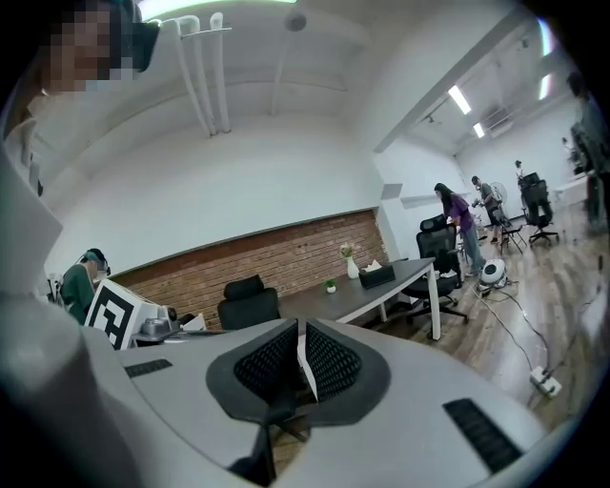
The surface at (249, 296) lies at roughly 1.06 m from the camera.
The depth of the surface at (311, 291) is 1.23 m.
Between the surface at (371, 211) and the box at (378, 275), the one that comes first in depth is the box at (378, 275).
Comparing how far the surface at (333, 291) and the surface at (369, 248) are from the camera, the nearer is the surface at (333, 291).
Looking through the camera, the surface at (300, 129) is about 1.56 m away.
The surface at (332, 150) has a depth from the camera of 1.62 m.
